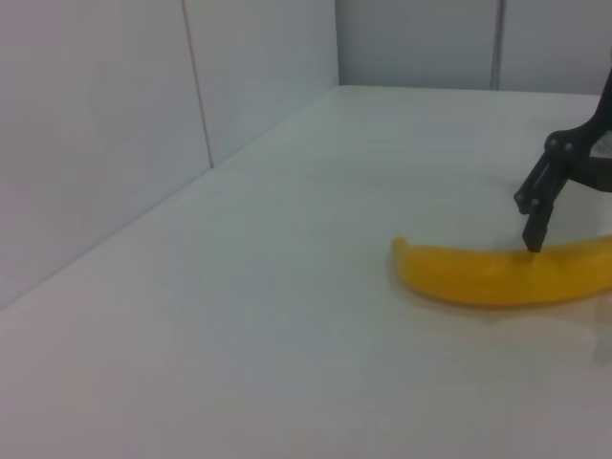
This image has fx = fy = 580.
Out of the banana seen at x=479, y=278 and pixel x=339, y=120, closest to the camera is the banana seen at x=479, y=278.
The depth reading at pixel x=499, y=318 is 401 millimeters.
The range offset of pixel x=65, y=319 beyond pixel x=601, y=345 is 75 millimeters.
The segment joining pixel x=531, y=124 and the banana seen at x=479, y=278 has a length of 383 millimeters.
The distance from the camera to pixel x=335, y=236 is 511 millimeters.
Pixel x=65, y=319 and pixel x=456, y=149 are 445 millimeters apart.
